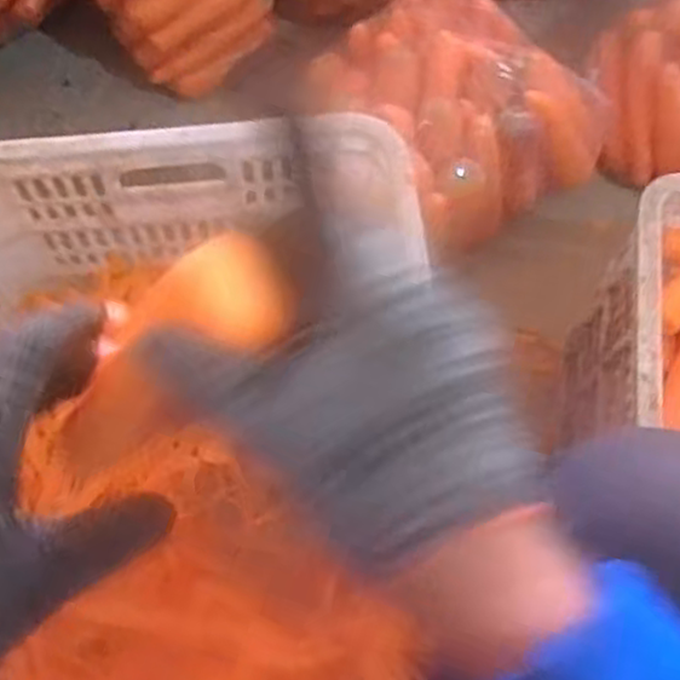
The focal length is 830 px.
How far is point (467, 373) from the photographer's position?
0.267 m

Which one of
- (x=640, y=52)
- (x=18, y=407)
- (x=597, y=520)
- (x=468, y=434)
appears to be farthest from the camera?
(x=640, y=52)

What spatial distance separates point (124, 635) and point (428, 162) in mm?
542

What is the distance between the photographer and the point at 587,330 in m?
0.875

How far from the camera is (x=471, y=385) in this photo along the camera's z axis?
10.53 inches

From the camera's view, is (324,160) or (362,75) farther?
(362,75)

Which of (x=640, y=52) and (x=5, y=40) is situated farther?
(x=5, y=40)

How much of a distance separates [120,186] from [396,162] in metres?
0.263

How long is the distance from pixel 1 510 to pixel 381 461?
0.442ft

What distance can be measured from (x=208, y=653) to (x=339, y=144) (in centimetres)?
46.8

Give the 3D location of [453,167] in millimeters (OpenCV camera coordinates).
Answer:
(116, -178, 860)

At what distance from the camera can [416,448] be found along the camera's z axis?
0.262 m

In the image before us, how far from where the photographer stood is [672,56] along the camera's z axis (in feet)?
3.238

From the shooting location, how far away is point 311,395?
26.1 centimetres

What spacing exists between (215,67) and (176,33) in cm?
11.3

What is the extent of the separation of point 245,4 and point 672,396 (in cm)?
68.3

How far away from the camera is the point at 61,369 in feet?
1.061

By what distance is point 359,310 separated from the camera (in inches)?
10.53

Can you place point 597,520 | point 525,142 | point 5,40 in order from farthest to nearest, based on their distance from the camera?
point 5,40, point 525,142, point 597,520

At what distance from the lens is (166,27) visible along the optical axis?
1.010 metres

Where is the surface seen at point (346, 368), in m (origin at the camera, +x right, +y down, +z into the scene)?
(0.002, 0.009, 0.263)

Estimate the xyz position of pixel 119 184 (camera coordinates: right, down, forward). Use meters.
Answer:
(-0.208, -0.147, 0.765)

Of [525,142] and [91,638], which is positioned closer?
[91,638]
